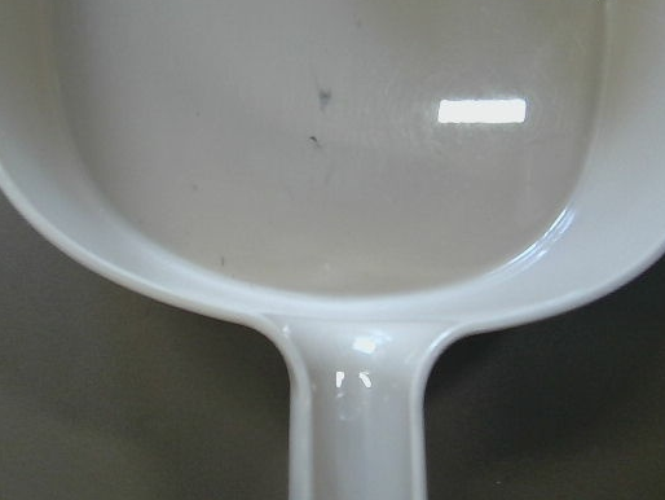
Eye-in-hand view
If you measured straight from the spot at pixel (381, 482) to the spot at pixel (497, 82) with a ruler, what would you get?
around 152 mm
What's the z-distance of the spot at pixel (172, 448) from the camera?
around 196 mm
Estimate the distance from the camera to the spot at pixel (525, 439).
around 210 mm
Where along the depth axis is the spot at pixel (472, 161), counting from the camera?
around 219 mm
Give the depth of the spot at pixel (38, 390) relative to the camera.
around 194 mm
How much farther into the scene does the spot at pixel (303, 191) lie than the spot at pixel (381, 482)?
around 67 mm
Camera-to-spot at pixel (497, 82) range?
around 225 mm
